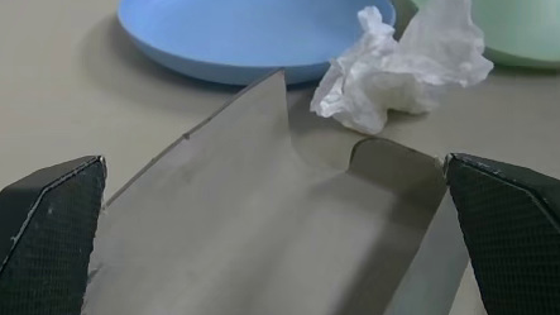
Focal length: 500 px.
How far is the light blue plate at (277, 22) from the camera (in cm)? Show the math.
Real size ≈ 17.9 cm
Opposite edges: (121, 22), (393, 22)
Size in the image = 393 − 121 = 272 px
Depth = focal length × real size ÷ size in the image = 500 × 17.9 ÷ 272 = 32.9 cm
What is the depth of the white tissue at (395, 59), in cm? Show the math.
Real size ≈ 8.7 cm
Opposite edges: (313, 95), (475, 26)
Size in the image = √((475 − 313)² + (95 − 26)²) = 176 px
Depth = focal length × real size ÷ size in the image = 500 × 8.7 ÷ 176 = 24.7 cm
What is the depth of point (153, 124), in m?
0.27
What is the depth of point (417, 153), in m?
0.22
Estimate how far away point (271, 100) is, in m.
0.23
